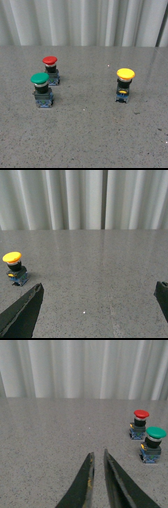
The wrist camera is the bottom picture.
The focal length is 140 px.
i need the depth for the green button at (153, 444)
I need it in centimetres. approx. 28.5 centimetres
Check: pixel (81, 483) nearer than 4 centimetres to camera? no
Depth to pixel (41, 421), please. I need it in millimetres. approx. 474 millimetres
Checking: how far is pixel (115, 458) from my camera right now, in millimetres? approx. 317 millimetres
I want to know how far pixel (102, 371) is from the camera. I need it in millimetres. approx. 639 millimetres
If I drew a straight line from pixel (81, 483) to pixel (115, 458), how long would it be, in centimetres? approx. 26.4 centimetres
